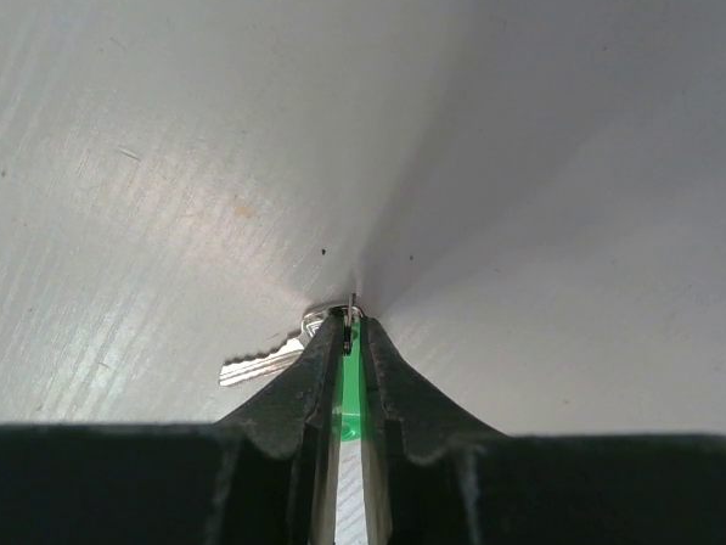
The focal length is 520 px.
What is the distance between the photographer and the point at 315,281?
0.151 metres

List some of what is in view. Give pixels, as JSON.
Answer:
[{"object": "green-headed key", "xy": [352, 392]}]

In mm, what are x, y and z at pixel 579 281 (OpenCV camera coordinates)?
(62, 3, 151)

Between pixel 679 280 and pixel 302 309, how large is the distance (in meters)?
0.110

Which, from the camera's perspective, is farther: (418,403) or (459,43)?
(459,43)

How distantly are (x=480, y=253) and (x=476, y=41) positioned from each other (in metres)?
0.055

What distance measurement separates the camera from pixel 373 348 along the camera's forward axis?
0.114 m

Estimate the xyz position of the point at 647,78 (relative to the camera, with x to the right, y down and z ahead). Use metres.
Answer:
(0.068, -0.046, 0.124)

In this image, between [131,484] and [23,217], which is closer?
[131,484]

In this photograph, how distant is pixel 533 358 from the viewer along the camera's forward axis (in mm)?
164

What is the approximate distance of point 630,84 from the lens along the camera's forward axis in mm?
124

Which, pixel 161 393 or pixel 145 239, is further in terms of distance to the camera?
pixel 161 393

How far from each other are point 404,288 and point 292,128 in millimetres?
55

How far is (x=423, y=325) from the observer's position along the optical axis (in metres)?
0.158

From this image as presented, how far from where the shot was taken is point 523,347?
162 millimetres

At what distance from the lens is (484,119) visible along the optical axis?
129 millimetres

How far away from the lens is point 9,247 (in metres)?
0.145

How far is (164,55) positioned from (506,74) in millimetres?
81
